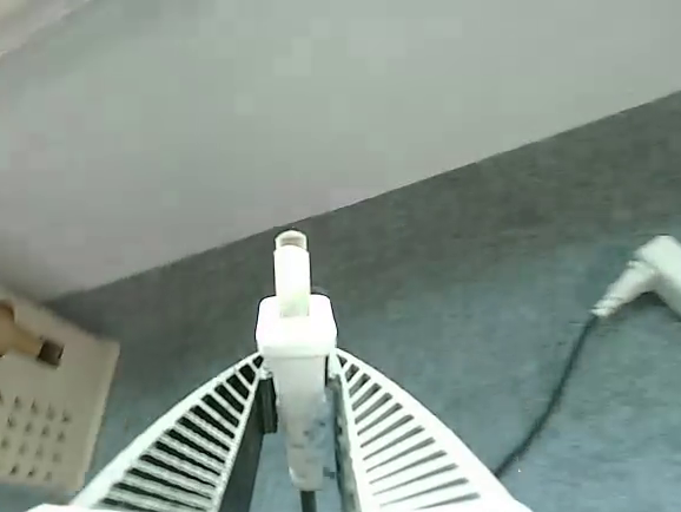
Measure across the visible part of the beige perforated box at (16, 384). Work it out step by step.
True size ≈ 13.1 cm
Opposite edges: (4, 482), (28, 301)
Apparent size = √((28 - 4)² + (482 - 301)²) = 183 px
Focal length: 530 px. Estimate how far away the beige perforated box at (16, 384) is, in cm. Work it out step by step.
Distance from the camera = focal length · true size / apparent size = 530 · 13.1 / 183 = 37.9 cm
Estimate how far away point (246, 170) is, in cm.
41.5
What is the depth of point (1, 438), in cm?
38.1
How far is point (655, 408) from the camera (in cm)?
29.3
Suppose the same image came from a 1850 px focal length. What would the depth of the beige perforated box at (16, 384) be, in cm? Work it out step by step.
Distance from the camera = focal length · true size / apparent size = 1850 · 13.1 / 183 = 132.4 cm
